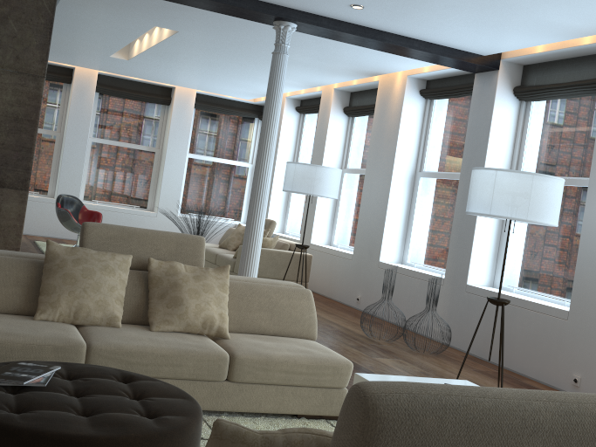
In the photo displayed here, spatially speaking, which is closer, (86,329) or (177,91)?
(86,329)

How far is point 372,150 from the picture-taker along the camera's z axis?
10.2 meters

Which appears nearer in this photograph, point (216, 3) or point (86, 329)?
point (86, 329)

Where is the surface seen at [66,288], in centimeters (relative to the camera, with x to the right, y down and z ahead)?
(-130, 36, 428)

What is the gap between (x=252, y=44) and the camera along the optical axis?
8.95 meters

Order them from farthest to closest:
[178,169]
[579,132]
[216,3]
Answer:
1. [178,169]
2. [579,132]
3. [216,3]

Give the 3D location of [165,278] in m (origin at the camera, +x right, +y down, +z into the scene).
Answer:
(-0.80, 0.33, 4.61)

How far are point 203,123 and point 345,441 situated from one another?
13.5 meters

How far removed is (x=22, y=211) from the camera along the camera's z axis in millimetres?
6648

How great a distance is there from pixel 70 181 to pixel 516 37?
8731mm

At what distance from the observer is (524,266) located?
7816 millimetres

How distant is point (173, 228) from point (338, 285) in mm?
4615

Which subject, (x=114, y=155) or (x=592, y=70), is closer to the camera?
(x=592, y=70)

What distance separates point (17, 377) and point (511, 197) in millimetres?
3979

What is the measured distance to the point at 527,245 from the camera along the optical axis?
7.82 metres

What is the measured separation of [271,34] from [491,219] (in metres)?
3.03

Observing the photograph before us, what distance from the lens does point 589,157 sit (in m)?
7.26

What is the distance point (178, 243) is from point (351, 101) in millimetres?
7170

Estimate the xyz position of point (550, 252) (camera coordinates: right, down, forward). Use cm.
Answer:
(239, 27, 752)

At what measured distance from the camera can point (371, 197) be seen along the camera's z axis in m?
10.1

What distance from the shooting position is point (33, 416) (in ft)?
8.91

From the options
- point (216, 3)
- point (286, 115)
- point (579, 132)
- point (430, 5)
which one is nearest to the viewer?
point (430, 5)

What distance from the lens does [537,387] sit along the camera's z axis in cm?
674
